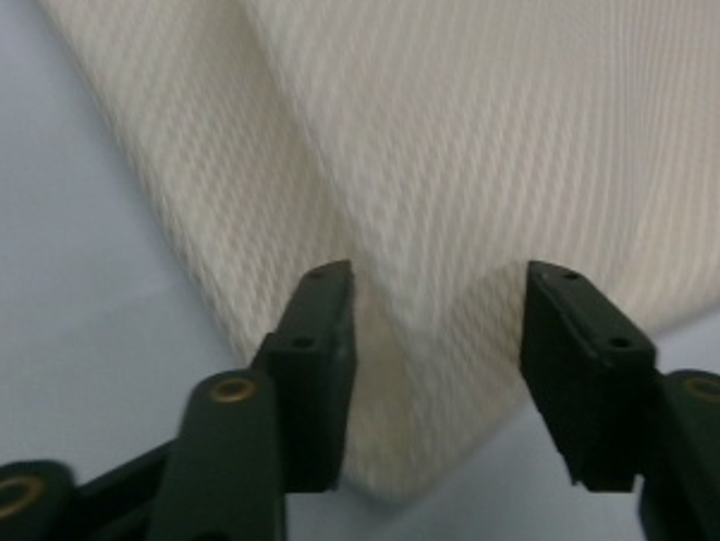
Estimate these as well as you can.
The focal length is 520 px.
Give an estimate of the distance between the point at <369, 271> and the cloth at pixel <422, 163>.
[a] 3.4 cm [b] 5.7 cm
a
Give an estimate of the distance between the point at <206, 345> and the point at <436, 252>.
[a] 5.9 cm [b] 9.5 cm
a
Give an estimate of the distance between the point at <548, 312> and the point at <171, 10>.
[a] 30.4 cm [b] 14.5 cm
b
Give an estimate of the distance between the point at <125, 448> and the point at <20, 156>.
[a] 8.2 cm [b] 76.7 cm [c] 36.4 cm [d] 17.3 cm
a
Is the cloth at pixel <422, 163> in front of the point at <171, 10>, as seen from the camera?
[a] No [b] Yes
b
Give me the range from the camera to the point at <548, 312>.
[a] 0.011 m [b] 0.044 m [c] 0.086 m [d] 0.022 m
c
